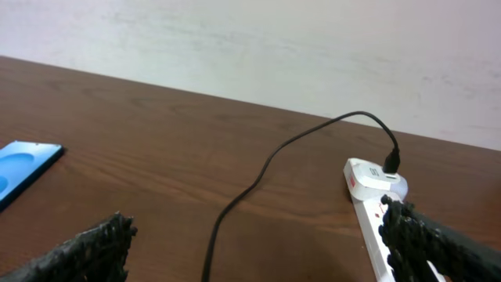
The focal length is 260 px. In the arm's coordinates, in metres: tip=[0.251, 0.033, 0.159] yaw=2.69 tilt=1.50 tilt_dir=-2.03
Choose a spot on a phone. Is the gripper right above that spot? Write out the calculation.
Phone: at (27, 157)
Spot straight below the gripper: below the image
Offset right in the image ~ -0.284 m
Offset up in the image ~ 0.220 m
Image right, in the arm's axes = (cos(yaw), sin(yaw)) = (cos(2.69), sin(2.69)) = (-0.900, 0.436)
Image up, in the arm's axes = (-sin(yaw), cos(yaw)) = (-0.436, -0.900)
Move = offset right * image right + offset up * image up = -0.284 * (-0.900, 0.436) + 0.220 * (-0.436, -0.900) = (0.160, -0.322) m
Target = tip + move = (0.251, 0.033) + (0.160, -0.322) = (0.411, -0.289) m
Distance to move = sqrt(0.160**2 + (-0.322)**2) = 0.360 m
Lined up (within 0.02 m)? 0.360 >= 0.02, so no
